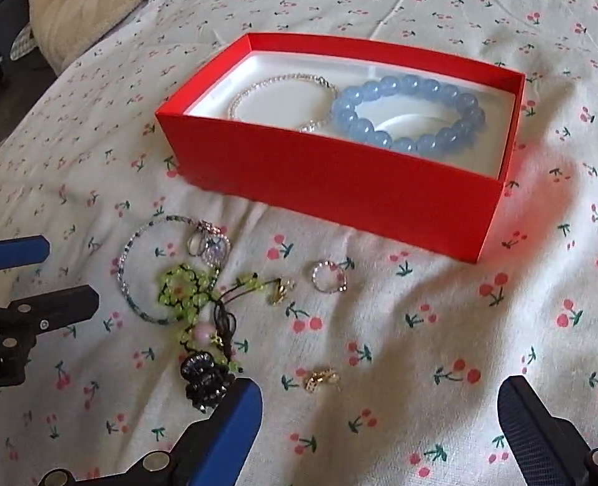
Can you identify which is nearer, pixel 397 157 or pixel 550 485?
pixel 550 485

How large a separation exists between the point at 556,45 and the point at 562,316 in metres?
0.233

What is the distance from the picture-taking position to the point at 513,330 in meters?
0.134

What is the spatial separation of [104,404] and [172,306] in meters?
0.065

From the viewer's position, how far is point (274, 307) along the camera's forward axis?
184mm

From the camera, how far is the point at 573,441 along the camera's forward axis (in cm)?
6.2

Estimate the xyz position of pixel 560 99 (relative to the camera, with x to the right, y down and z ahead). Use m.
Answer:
(0.168, -0.104, 0.203)

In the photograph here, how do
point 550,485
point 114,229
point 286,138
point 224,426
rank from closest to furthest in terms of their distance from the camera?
point 550,485 < point 224,426 < point 286,138 < point 114,229

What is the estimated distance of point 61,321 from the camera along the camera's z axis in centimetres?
16.4

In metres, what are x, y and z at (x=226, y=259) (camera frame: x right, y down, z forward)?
(-0.039, 0.008, 0.203)

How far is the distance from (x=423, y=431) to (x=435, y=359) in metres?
0.032

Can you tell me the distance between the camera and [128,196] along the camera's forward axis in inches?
9.46

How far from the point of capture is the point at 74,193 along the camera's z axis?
10.15 inches

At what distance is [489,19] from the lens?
283 millimetres

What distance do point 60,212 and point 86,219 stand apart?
39 millimetres

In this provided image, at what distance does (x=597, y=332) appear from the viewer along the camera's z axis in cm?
13.3

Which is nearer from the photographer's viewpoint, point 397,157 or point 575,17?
point 397,157

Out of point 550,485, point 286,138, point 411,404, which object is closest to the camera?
point 550,485

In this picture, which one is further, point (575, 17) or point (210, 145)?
point (575, 17)

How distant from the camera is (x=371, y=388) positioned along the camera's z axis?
15.0cm

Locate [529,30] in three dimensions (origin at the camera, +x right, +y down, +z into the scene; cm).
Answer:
(19.0, -19.9, 26.1)

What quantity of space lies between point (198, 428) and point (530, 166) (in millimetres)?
206

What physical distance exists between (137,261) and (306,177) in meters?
0.113
